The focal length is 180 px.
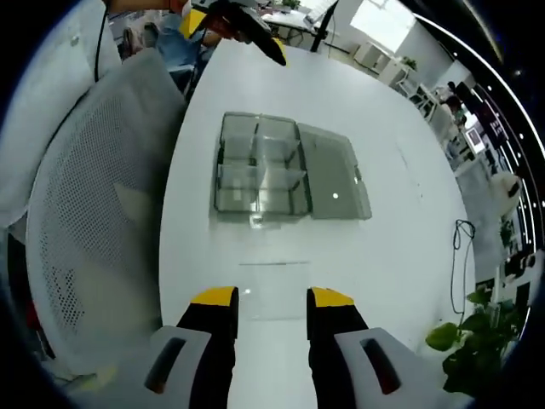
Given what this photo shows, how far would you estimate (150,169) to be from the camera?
0.744 feet

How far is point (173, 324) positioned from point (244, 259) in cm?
13.3

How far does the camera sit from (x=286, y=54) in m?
0.493

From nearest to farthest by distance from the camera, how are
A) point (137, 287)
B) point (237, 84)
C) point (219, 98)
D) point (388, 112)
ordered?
point (137, 287) < point (219, 98) < point (237, 84) < point (388, 112)

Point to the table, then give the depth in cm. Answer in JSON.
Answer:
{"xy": [383, 256], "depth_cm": 27.6}

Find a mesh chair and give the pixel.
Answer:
(94, 213)

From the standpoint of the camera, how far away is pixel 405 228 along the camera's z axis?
317 mm

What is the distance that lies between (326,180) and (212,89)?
0.318m

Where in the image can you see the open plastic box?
(285, 166)

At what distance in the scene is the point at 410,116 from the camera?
2.029 ft

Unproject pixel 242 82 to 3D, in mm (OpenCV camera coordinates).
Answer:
(-75, -305, 355)

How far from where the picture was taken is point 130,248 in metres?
0.164

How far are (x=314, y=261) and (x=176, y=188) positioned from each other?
0.730ft

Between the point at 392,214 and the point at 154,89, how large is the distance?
0.510 metres

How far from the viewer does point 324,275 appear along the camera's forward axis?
0.783 ft

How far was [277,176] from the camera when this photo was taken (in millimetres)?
232

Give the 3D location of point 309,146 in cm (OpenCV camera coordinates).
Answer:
(6.0, -10.2, 28.1)

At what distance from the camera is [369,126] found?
1.365ft

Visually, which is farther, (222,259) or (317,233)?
(317,233)

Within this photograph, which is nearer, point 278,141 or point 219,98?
point 278,141
